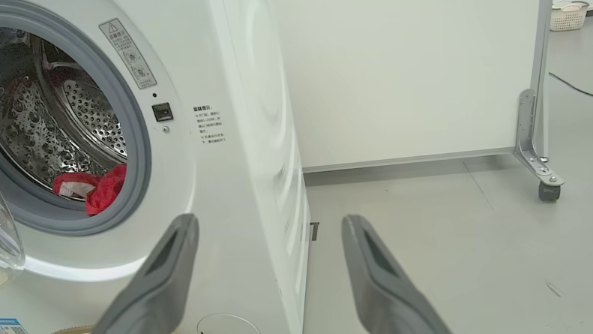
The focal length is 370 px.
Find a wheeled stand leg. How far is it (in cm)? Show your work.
Pixel: (550, 182)
Endpoints: (519, 106), (549, 201)
Apparent size = sqrt((549 - 519)^2 + (201 - 106)^2) = 100 px
Real size: about 25.5 cm
Distance = focal length * real size / apparent size = 370 * 25.5 / 100 = 94.3 cm
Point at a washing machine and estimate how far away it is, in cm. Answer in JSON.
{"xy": [80, 31], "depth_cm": 41.2}
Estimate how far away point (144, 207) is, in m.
0.53
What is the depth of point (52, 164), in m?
0.65
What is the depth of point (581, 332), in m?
0.58
